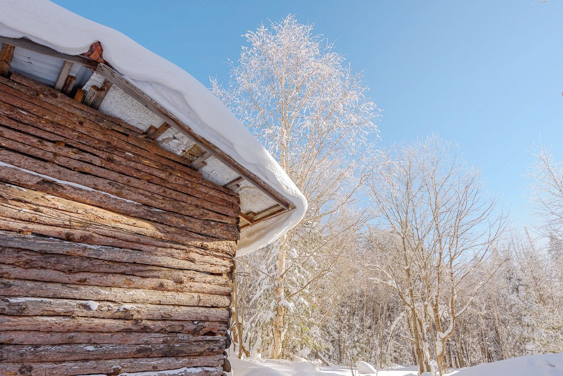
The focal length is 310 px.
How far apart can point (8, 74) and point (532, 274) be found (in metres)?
27.6

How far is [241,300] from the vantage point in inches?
533

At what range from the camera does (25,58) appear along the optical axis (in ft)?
12.0

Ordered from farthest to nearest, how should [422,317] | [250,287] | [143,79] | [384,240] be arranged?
[250,287] → [384,240] → [422,317] → [143,79]

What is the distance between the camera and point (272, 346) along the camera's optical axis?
9431 mm

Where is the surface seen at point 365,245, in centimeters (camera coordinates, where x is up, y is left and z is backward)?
(-267, -398, -1425)

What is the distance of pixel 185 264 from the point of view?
4.40 metres

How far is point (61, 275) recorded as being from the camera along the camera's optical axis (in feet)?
11.8

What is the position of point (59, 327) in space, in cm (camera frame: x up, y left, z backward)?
(-141, 222, -349)

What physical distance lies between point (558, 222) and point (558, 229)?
40 centimetres

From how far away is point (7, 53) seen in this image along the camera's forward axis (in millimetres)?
3498

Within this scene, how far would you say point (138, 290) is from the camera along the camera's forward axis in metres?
3.98

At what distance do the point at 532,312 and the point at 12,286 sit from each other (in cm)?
2520

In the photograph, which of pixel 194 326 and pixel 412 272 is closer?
pixel 194 326

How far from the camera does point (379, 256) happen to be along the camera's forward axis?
1117 cm

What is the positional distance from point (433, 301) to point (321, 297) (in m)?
8.64

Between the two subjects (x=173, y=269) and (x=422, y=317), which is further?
(x=422, y=317)

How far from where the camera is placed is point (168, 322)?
4.07 m

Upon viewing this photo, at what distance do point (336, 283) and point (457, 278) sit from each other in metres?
9.16

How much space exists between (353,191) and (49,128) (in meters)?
8.13

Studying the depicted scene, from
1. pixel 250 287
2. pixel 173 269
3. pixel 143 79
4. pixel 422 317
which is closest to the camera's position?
pixel 143 79

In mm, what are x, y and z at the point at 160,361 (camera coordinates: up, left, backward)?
(-2046, 1388, -3920)

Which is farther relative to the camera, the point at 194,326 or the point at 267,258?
the point at 267,258
